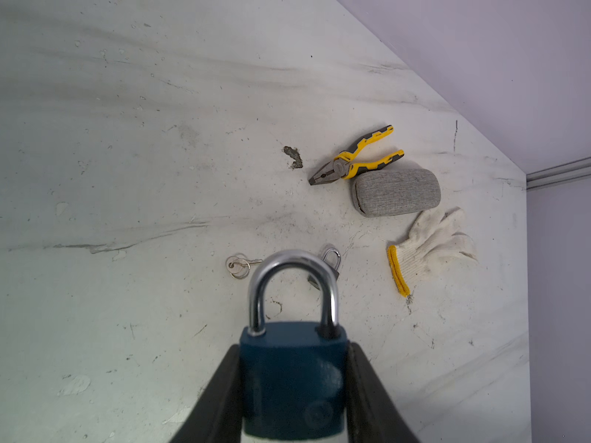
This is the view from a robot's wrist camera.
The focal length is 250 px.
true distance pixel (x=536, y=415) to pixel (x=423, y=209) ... 47.0cm
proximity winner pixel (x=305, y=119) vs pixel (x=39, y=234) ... pixel (x=39, y=234)
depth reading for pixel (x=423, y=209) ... 36.6cm
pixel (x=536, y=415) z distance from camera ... 48.1cm
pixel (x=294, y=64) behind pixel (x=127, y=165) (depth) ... 10.5cm
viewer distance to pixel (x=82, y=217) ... 20.8cm
